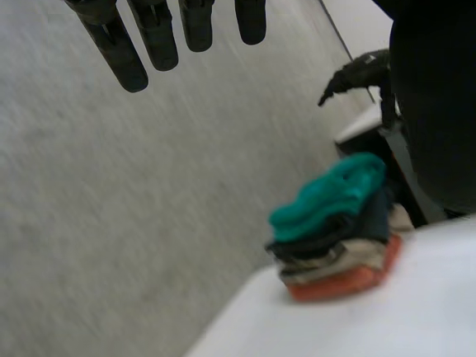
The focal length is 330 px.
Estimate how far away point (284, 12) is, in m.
1.907
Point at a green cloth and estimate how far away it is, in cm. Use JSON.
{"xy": [342, 190], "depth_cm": 55.6}
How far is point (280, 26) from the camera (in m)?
1.797
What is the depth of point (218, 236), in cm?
91.0
